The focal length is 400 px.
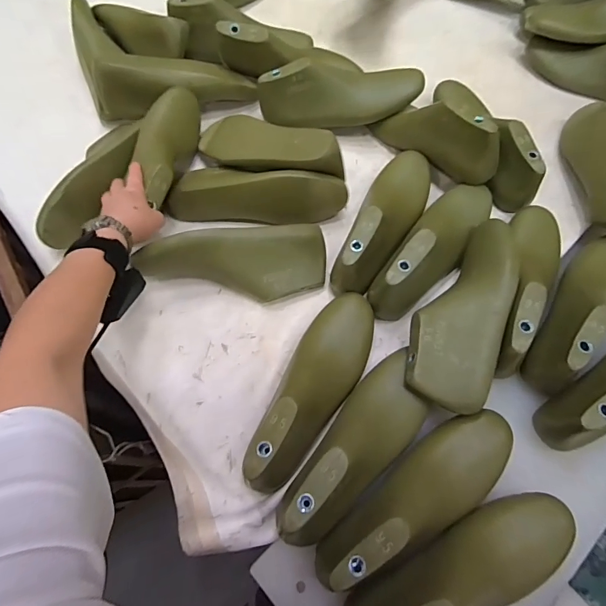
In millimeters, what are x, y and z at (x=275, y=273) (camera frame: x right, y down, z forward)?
(-37, -40, 545)

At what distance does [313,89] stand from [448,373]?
467 mm

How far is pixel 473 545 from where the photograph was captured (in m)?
0.401

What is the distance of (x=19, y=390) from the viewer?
0.943ft

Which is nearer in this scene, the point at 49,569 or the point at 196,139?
the point at 49,569

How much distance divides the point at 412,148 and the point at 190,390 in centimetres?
48.9

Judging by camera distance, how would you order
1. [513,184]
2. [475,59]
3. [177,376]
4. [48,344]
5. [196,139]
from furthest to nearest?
[475,59]
[196,139]
[513,184]
[177,376]
[48,344]

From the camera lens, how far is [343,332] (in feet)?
1.630

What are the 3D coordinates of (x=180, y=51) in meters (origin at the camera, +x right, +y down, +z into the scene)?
(-0.208, -0.425, 0.676)

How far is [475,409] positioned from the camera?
1.448ft

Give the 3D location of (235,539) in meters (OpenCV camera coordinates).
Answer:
(-0.073, 0.254, 0.429)

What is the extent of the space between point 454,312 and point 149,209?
400 millimetres

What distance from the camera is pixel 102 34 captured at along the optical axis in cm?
71.4

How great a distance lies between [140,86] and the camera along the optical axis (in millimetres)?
609

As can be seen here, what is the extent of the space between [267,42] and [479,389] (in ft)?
1.973

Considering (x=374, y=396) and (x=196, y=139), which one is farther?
(x=196, y=139)

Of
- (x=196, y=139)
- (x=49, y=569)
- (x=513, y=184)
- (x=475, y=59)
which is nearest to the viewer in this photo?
(x=49, y=569)

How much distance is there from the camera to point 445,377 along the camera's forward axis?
0.449 m

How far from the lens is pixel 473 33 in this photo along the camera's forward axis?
79.5cm

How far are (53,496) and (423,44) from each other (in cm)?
91.8

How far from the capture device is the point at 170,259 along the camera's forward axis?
0.532m

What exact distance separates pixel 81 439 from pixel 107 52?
73.3cm

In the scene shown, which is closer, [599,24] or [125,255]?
[125,255]
